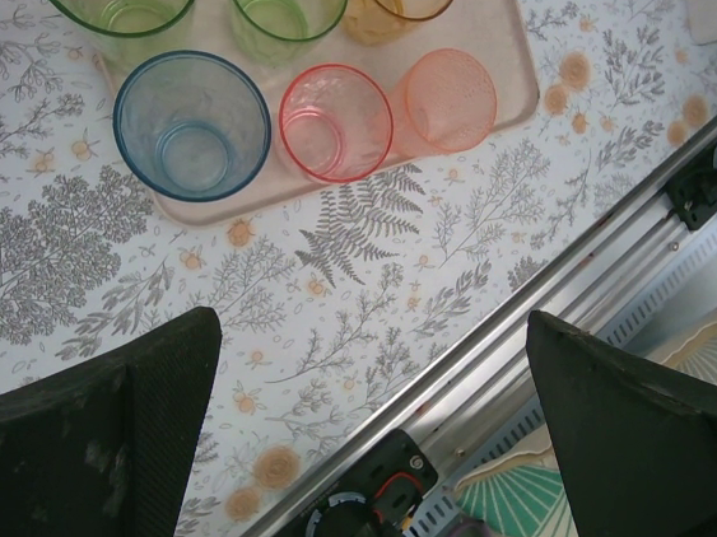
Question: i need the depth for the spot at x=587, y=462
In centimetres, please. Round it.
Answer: 11

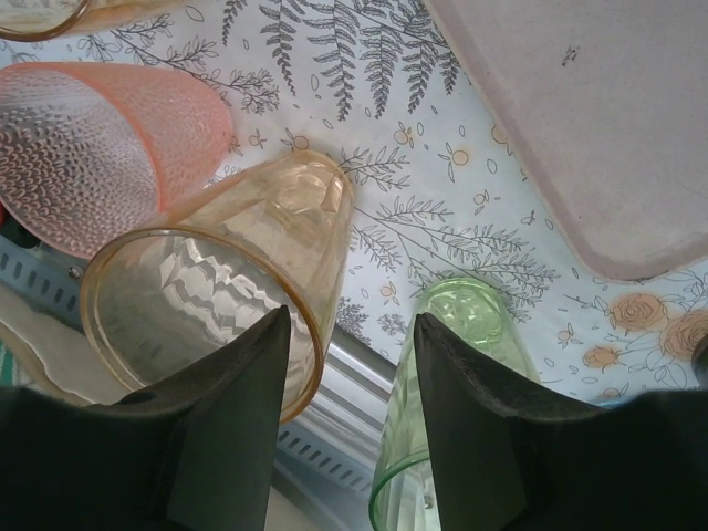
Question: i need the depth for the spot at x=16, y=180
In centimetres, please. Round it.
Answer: 17

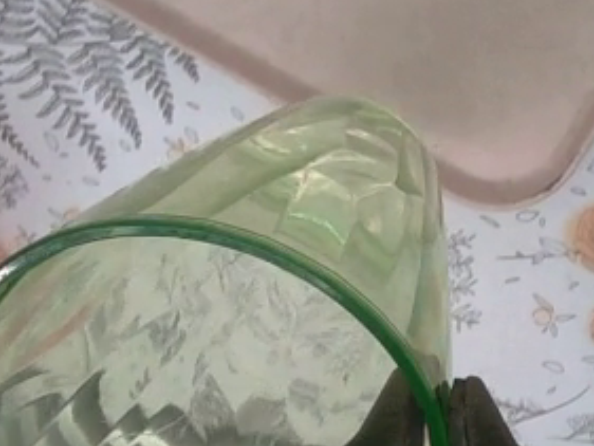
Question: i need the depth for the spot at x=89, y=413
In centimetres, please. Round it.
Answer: 17

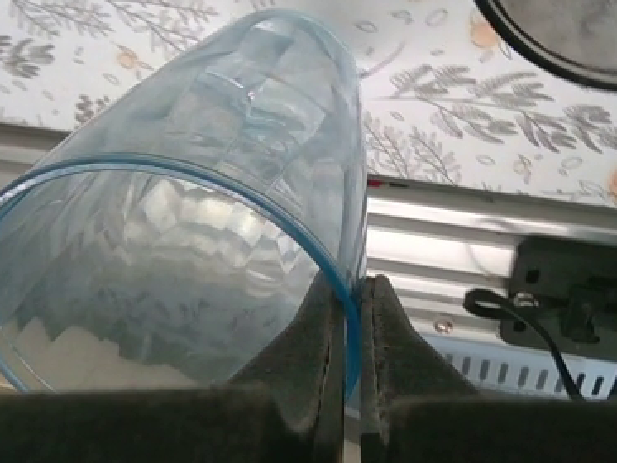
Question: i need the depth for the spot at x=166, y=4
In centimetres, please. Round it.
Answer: 30

